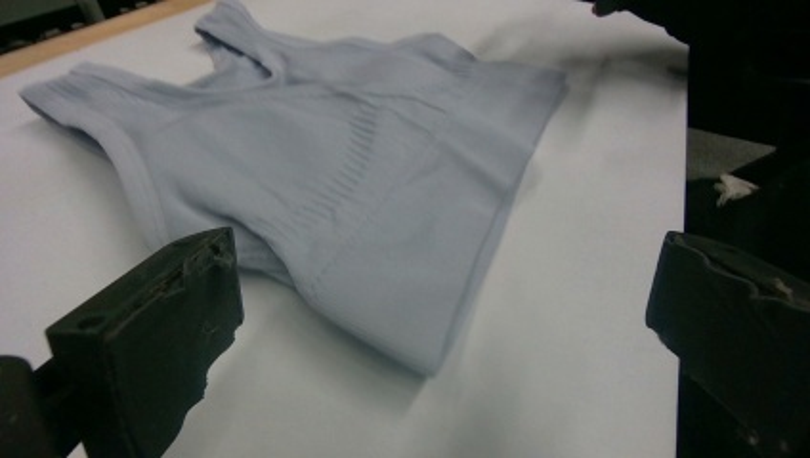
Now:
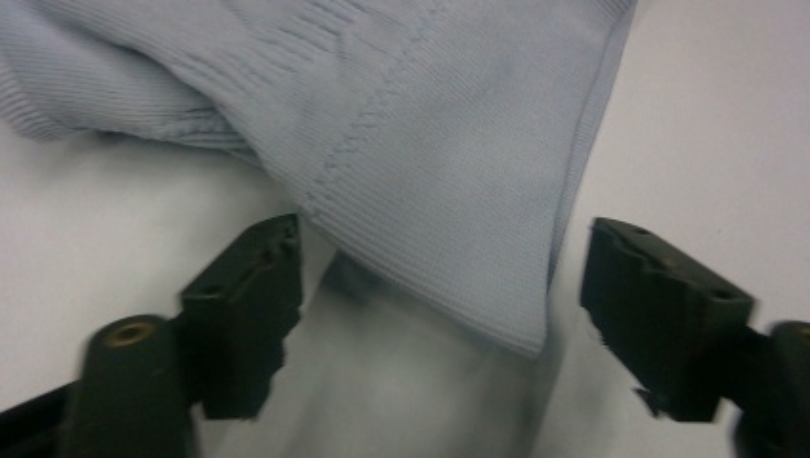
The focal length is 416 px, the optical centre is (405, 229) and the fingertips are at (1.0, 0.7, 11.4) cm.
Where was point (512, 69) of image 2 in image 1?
[433, 228]
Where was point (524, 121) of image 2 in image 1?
[439, 254]
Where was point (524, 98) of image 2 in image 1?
[440, 242]
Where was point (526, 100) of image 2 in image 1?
[441, 243]
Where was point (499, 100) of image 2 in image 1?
[424, 243]
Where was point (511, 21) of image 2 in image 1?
[432, 204]
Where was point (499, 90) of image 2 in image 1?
[424, 238]
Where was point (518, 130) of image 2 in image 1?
[438, 263]
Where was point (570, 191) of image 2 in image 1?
[470, 295]
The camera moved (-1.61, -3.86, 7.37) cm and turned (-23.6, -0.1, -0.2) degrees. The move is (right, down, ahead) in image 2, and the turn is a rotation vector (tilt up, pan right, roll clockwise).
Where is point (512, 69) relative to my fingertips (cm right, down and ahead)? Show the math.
Same point in image 1: (433, 228)
Lens distortion: small
With the camera's turn undone = (433, 228) rotated by (23.6, 0.1, 0.2) degrees = (437, 46)
Disparity in x = 437 − 512 = -75 px
Pixels from centre = 437 − 405 = 32 px
Depth = (focal length × move right − pixels from centre × move ahead) ÷ disparity = (416 × (-1.61) − 32 × 7.37) ÷ (-75) = (-669.76 − 235.84) ÷ (-75) = -905.6 ÷ (-75) = 12.1 cm
Right of the camera = (x − centre x) × depth ÷ focal length = (512 − 405) × 12.1 ÷ 416 = 3.1 cm
Down from the camera = (y − centre y) × depth ÷ focal length = (69 − 229) × 12.1 ÷ 416 = -4.7 cm
From the fingertips = (right, down, depth) − fingertips = (3.1, -4.7, 12.1) − (1.0, 0.7, 11.4) = (2.1, -5.4, 0.7) cm
Between the fingers? no
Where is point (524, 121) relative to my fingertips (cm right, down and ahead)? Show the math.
Same point in image 1: (439, 254)
Lens distortion: small
With the camera's turn undone = (439, 254) rotated by (23.6, 0.1, 0.2) degrees = (442, 76)
Disparity in x = 442 − 524 = -82 px
Pixels from centre = 442 − 405 = 37 px
Depth = (focal length × move right − pixels from centre × move ahead) ÷ disparity = (416 × (-1.61) − 37 × 7.37) ÷ (-82) = (-669.76 − 272.69) ÷ (-82) = -942.45 ÷ (-82) = 11.5 cm
Right of the camera = (x − centre x) × depth ÷ focal length = (524 − 405) × 11.5 ÷ 416 = 3.3 cm
Down from the camera = (y − centre y) × depth ÷ focal length = (121 − 229) × 11.5 ÷ 416 = -3.0 cm
From the fingertips = (right, down, depth) − fingertips = (3.3, -3.0, 11.5) − (1.0, 0.7, 11.4) = (2.3, -3.7, 0.1) cm
Between the fingers? no
